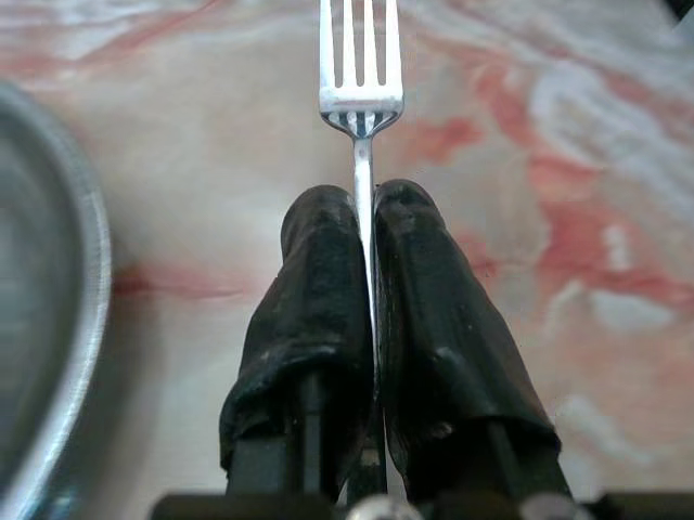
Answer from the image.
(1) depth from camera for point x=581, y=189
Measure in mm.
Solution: About 211 mm.
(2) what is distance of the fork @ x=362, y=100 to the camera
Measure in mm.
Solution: That's 114 mm.
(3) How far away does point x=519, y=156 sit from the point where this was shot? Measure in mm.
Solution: Somewhere near 216 mm.
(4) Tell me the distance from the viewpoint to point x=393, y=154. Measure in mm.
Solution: It's about 203 mm away.
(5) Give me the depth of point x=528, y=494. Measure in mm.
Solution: It's about 61 mm away.
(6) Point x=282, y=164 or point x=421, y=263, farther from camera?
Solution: Point x=282, y=164 is the farther one.
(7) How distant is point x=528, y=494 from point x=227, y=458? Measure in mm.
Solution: Straight line: 44 mm.
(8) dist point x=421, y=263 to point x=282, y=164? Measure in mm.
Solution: That's roughly 134 mm.
